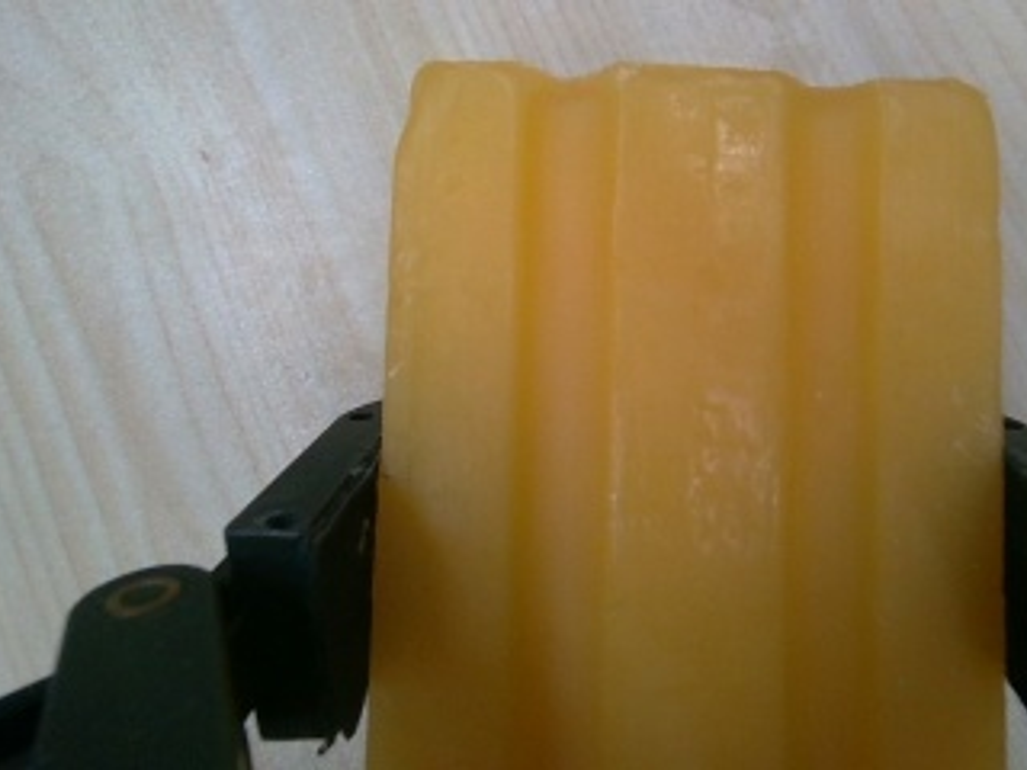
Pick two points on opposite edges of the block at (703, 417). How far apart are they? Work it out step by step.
Actual size ≈ 6.9 cm
Edges: (383, 417), (999, 417)
Size in the image = 999 − 383 = 616 px
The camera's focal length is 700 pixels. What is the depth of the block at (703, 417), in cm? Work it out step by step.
Depth = focal length × actual size ÷ size in the image = 700 × 6.9 ÷ 616 = 7.8 cm
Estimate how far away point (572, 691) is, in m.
0.074
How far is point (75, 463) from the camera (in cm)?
10.8
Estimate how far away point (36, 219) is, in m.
0.109
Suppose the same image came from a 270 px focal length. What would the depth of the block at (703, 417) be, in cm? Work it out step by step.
Depth = focal length × actual size ÷ size in the image = 270 × 6.9 ÷ 616 = 3.0 cm
